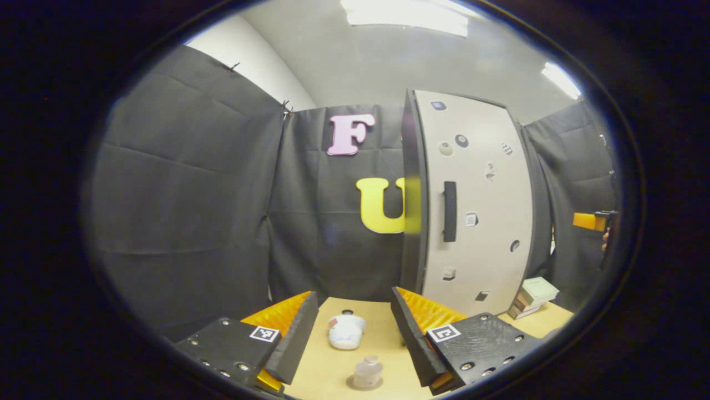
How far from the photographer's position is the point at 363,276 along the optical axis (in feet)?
2.826

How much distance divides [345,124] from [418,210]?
0.868 metres

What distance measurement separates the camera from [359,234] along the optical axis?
0.892m

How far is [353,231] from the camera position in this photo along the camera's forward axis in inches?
35.38

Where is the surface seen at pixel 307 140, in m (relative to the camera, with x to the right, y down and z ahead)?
(-0.307, -0.456, 1.045)

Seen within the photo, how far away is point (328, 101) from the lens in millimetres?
2500

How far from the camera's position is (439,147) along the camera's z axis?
0.409m

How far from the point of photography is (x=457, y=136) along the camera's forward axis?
15.98 inches

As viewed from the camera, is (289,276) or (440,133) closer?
(440,133)

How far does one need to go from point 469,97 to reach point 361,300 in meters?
1.177

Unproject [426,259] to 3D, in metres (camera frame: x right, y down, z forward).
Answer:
(0.171, 0.154, 0.378)

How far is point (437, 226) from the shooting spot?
38.0 cm

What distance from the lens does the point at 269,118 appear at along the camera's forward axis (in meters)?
0.974

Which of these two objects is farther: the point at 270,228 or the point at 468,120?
the point at 270,228

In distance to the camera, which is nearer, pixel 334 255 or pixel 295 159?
pixel 334 255

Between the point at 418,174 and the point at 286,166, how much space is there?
2.784 ft

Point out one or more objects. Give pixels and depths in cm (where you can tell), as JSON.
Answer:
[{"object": "bottle", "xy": [368, 372]}, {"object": "counter", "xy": [383, 333], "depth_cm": 52.4}, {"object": "cabinet door", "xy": [471, 205], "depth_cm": 37.6}]

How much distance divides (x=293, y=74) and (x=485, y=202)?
9.051ft
